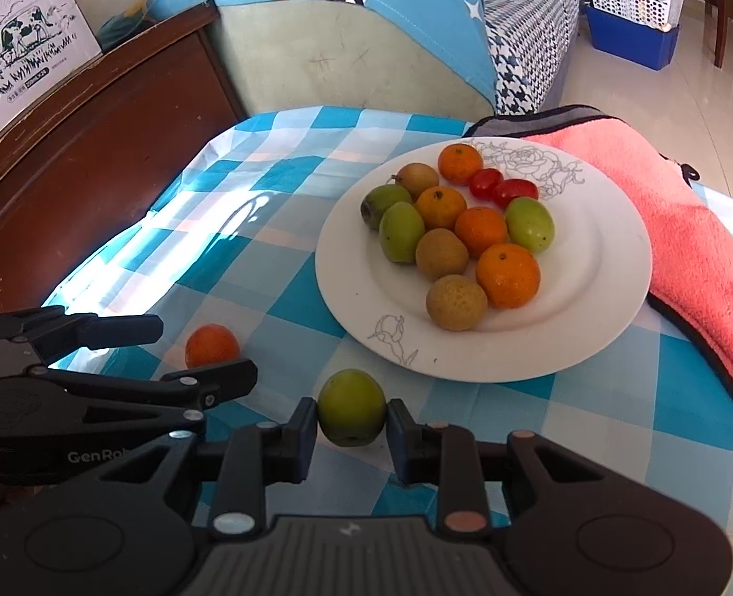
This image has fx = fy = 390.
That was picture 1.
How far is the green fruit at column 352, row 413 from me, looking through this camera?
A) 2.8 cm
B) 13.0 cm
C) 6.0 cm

B) 13.0 cm

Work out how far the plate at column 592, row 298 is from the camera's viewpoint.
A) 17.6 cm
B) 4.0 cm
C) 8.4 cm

A) 17.6 cm

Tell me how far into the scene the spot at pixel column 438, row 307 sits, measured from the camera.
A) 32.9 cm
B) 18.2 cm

B) 18.2 cm

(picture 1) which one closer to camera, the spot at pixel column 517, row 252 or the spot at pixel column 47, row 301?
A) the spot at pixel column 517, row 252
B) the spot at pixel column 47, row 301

A) the spot at pixel column 517, row 252

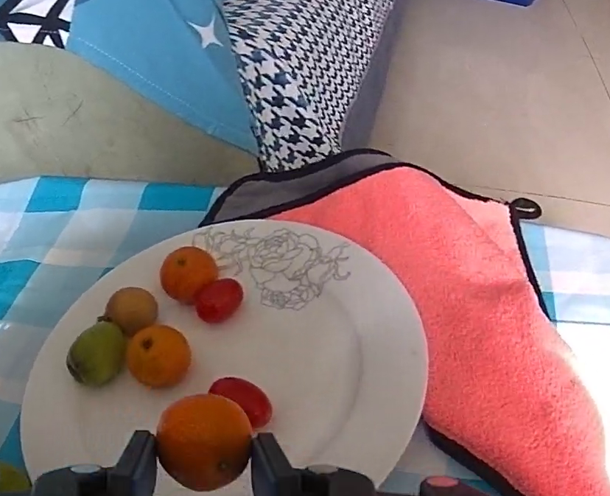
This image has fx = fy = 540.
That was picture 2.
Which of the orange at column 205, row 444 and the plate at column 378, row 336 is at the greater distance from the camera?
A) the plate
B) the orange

A) the plate

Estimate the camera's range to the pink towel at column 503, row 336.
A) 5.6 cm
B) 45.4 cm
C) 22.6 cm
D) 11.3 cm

C) 22.6 cm

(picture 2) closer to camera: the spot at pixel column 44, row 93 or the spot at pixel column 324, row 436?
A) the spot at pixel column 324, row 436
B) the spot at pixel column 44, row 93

A) the spot at pixel column 324, row 436

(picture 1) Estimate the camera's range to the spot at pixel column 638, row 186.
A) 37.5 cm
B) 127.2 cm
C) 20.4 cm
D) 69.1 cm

C) 20.4 cm

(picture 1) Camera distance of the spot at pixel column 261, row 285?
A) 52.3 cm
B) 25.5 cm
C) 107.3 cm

B) 25.5 cm

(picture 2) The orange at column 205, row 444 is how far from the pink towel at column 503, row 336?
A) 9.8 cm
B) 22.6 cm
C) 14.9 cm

C) 14.9 cm

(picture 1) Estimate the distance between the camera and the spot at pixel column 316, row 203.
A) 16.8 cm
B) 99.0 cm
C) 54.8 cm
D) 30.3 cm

D) 30.3 cm

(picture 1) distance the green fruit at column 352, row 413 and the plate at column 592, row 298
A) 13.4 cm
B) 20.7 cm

A) 13.4 cm

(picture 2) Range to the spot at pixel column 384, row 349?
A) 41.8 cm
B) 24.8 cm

B) 24.8 cm

